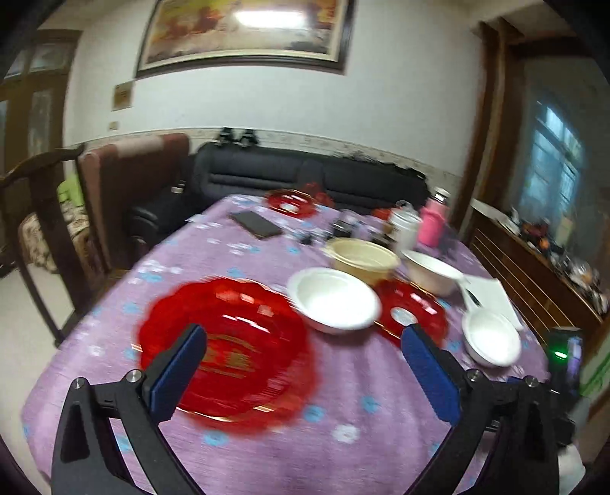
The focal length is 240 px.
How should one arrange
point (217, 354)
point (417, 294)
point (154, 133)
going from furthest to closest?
point (154, 133)
point (417, 294)
point (217, 354)

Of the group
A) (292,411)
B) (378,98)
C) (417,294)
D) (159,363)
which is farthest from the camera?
(378,98)

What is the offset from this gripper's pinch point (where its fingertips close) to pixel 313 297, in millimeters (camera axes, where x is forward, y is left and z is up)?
(248, -16, -32)

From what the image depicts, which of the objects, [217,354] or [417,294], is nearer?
[217,354]

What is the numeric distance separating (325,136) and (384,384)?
1727mm

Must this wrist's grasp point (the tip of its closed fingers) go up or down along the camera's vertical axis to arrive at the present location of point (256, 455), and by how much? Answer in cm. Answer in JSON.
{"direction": "down", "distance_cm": 15.5}

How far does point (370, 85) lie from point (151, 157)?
1.632 m

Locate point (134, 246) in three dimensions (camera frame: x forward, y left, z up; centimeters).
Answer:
(117.8, 105.4, 6.0)

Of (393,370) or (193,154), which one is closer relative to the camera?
(393,370)

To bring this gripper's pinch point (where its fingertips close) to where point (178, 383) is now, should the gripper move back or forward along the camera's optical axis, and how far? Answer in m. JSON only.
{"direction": "back", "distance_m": 0.057}

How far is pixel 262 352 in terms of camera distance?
26.8 cm

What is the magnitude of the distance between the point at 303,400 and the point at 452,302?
1.268 ft

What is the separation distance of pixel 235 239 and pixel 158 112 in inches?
76.33

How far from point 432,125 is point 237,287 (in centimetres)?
196.3

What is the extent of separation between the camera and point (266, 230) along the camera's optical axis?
1.854ft

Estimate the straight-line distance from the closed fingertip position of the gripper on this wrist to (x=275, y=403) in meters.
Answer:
0.157

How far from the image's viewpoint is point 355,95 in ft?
4.674

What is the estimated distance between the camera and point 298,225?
25.06 inches

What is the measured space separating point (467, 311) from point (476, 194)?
1394 mm

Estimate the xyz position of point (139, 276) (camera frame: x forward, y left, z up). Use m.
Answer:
(0.332, 0.286, -0.035)

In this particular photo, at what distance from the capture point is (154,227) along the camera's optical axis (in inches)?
43.76

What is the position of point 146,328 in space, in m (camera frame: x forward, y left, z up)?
(0.220, 0.186, -0.085)

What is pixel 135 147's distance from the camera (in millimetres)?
998

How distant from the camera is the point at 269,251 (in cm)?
50.1

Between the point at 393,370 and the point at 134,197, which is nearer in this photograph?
the point at 393,370

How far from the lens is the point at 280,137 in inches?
63.57

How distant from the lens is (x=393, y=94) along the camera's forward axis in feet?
4.555
